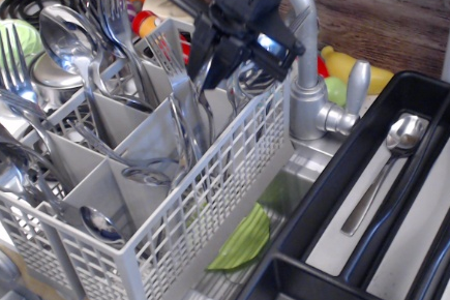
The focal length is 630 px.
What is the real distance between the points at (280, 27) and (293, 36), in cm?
1.0
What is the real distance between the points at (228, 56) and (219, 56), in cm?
0.6
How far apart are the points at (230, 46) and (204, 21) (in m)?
0.023
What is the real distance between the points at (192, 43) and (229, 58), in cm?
2.8
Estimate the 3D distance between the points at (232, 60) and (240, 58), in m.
0.006
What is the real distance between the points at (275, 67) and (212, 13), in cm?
5.4
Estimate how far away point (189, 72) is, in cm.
43.3
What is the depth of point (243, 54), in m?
0.413
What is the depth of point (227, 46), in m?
0.408
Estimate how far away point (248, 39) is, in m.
0.409
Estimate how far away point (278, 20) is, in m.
0.415
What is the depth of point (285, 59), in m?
0.410
